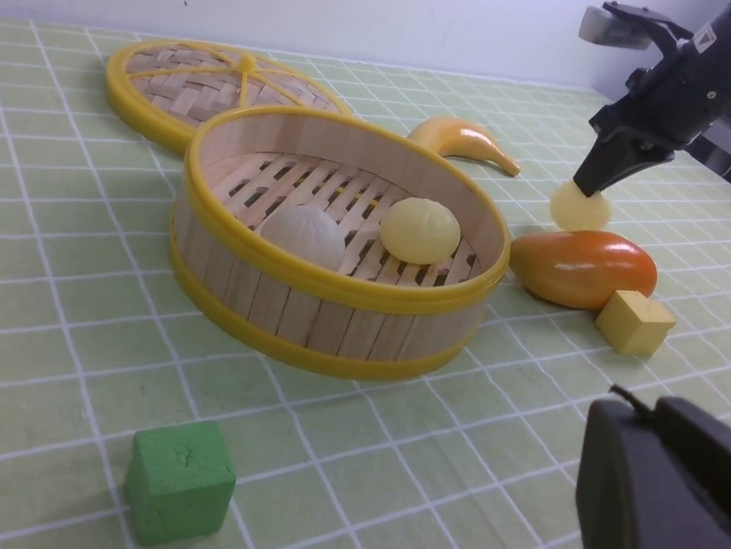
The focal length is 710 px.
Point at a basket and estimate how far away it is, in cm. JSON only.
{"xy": [372, 321], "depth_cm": 38.4}
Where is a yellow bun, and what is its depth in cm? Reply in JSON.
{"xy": [418, 230], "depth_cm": 45.5}
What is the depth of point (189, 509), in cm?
28.3
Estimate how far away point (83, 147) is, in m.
0.513
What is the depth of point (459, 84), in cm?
97.2
